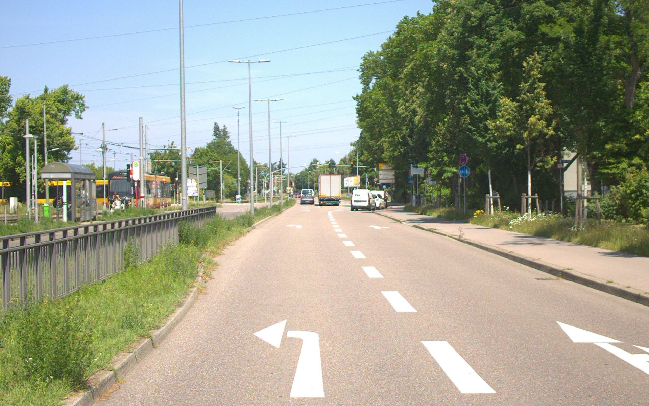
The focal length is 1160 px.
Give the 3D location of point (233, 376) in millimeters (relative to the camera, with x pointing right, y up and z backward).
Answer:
(-742, -1467, -9665)

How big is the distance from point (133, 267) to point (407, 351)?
779 cm

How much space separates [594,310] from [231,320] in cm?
497

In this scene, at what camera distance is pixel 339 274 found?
844 inches

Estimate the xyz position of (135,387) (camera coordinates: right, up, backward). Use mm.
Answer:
(-1473, -1475, -9125)

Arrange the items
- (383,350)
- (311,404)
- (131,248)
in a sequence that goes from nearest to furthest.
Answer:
1. (311,404)
2. (383,350)
3. (131,248)

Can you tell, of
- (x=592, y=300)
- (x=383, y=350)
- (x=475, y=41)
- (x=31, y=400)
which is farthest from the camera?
(x=475, y=41)

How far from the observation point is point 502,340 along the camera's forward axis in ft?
38.9

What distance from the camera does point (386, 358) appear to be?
422 inches

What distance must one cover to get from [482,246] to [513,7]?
2432 cm

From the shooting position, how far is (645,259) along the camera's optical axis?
23950mm

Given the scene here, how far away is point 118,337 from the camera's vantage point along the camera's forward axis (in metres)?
10.7

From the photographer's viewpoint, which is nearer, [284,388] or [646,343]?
[284,388]

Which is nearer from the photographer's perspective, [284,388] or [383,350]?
[284,388]

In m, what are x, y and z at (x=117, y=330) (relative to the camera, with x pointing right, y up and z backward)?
(-2.02, -1.29, -11.45)

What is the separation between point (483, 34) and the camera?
5264 cm

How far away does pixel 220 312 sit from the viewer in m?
14.7

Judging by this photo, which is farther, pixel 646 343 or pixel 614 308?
pixel 614 308

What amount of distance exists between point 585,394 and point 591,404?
0.96 feet

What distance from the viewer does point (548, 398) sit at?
865 cm

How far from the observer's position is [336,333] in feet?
41.3

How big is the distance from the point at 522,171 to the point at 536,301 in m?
55.3

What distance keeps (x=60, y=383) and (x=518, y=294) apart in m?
10.9
